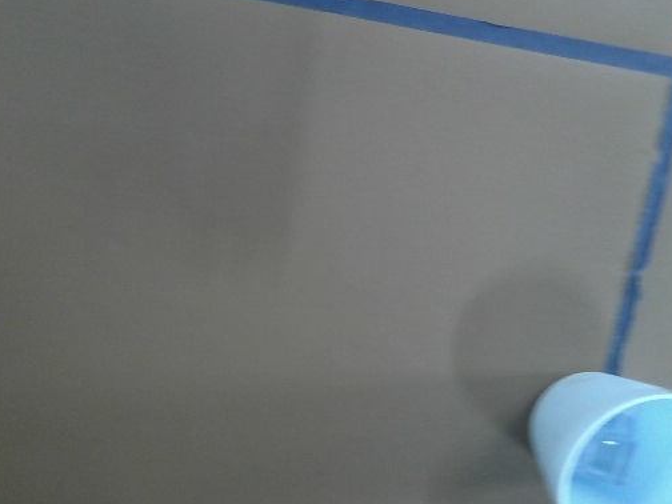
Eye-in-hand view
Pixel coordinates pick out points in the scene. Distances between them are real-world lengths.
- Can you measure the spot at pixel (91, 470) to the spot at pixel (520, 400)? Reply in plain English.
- approx 22.1 cm
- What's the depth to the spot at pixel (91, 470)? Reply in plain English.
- About 31.8 cm from the camera.
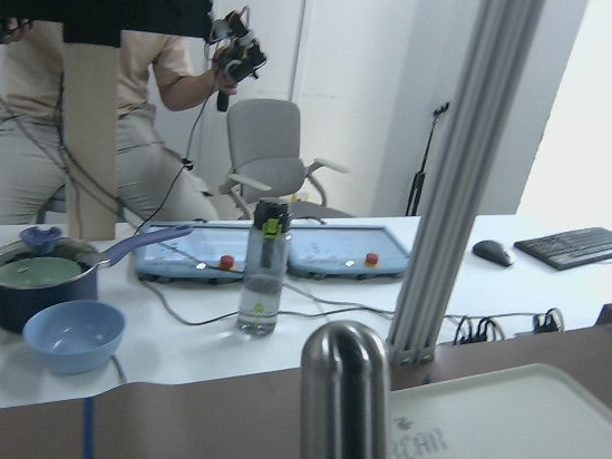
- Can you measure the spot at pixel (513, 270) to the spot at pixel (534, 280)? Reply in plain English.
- approx 4.4 cm
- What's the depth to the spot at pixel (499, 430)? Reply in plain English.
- About 54.5 cm from the camera.
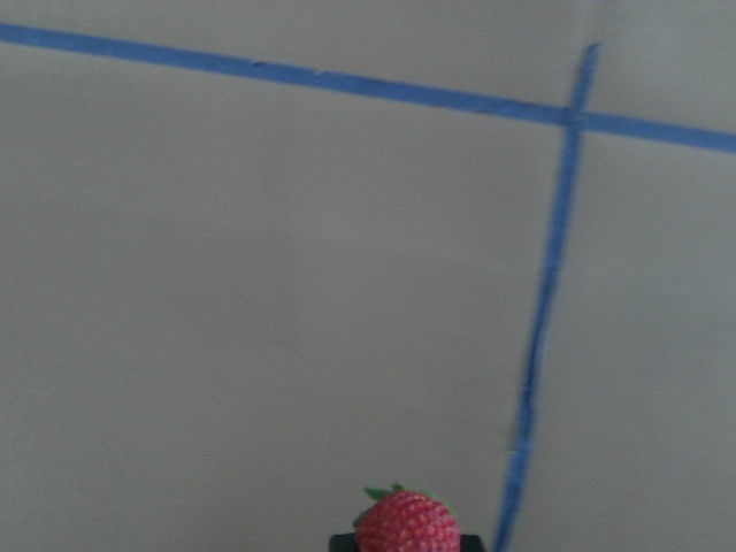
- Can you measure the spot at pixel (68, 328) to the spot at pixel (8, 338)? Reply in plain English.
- approx 3.0 cm
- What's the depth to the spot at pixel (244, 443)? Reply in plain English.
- About 25.8 cm from the camera.
